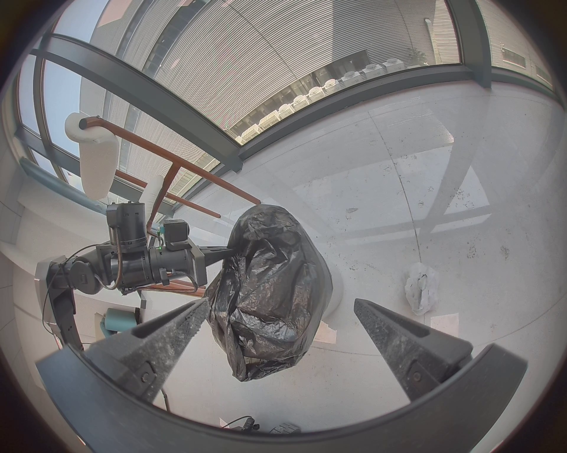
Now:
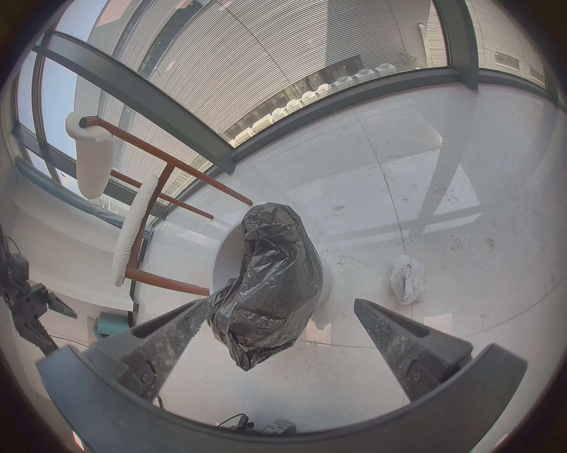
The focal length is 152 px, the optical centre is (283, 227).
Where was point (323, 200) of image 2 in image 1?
[334, 201]
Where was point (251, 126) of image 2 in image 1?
[257, 123]
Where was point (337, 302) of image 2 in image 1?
[348, 308]
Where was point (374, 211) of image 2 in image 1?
[389, 215]
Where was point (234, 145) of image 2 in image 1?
[241, 142]
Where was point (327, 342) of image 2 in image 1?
[337, 349]
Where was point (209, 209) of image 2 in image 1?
[216, 207]
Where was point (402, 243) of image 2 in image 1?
[418, 249]
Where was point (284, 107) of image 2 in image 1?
[291, 103]
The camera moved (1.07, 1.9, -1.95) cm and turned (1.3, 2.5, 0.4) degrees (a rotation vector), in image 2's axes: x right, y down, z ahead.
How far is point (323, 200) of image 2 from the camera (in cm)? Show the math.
Same point in image 1: (334, 201)
Lens distortion: small
Corrected for the turn = (334, 201) rotated by (-1.3, -2.5, -0.4) degrees = (326, 205)
Parallax in y = 205 - 200 = 5 px, too small to triangulate
Estimated depth ~ 52.0 cm
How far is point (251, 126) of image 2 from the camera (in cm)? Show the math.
Same point in image 1: (257, 123)
Lens distortion: too large to triangulate
Estimated depth ~ 83.8 cm
